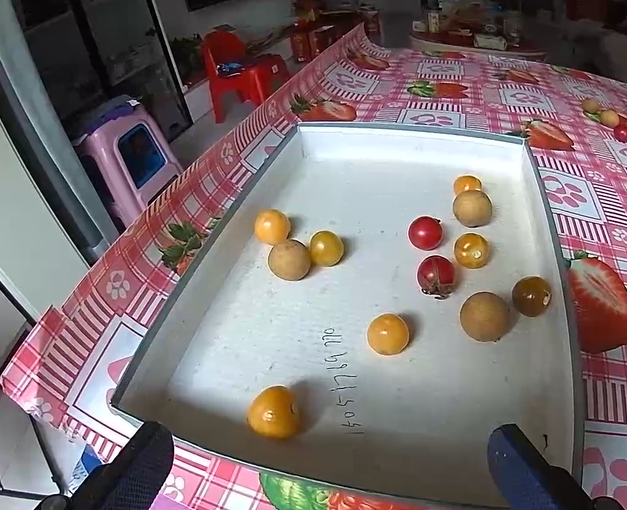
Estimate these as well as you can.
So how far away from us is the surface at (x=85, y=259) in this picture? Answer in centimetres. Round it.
118 cm

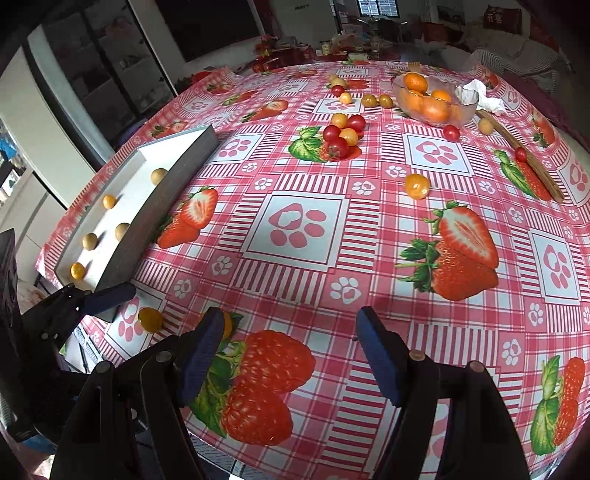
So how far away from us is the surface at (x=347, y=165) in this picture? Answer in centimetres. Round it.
20 cm

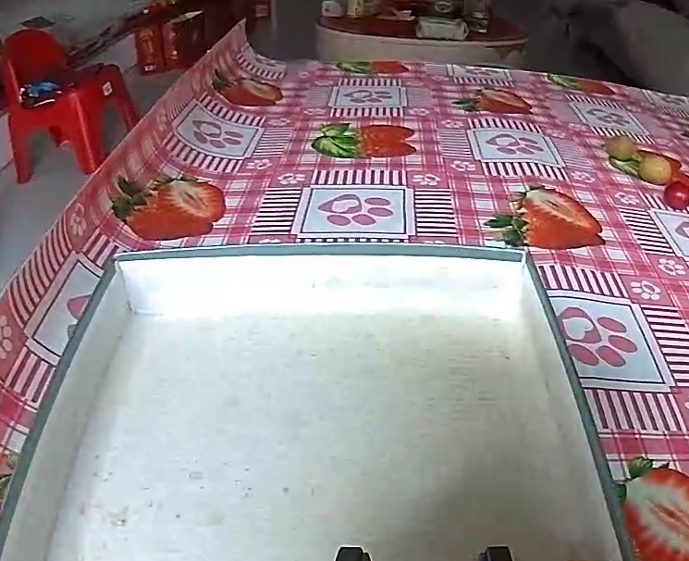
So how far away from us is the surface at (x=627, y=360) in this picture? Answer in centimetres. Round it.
26 cm

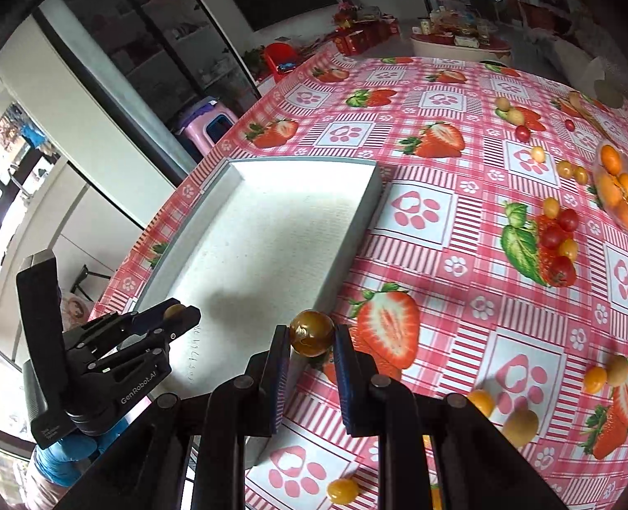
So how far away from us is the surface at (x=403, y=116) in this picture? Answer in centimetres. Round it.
31 cm

